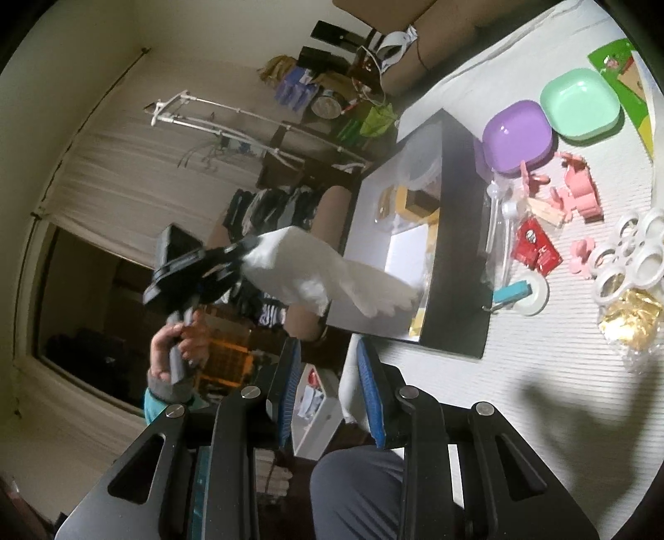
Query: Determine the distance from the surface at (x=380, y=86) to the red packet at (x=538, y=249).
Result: Estimated: 1.257 metres.
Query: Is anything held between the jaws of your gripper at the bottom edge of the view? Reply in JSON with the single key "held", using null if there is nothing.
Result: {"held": null}
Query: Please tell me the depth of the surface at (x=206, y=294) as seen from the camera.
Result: Estimated at 0.349 metres.
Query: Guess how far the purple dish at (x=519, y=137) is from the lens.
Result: 0.254 metres.
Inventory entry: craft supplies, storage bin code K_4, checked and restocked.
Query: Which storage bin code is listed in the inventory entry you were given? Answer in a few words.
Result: Bin code K_4
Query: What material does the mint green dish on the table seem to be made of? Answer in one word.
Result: Plastic
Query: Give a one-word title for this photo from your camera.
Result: Tabletop
